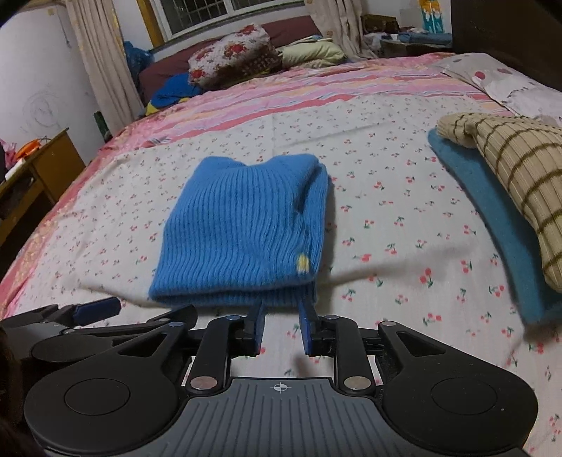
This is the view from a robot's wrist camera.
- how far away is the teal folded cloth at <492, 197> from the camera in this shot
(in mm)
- 194mm or so.
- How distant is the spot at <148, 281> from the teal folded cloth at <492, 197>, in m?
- Somewhere around 0.383m.
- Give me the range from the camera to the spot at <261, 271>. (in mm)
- Approximately 213mm.
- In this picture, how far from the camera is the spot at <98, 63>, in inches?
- 56.9in, roughly.
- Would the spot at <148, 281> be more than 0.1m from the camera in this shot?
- Yes.
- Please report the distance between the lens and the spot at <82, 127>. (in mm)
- That's 1681mm.
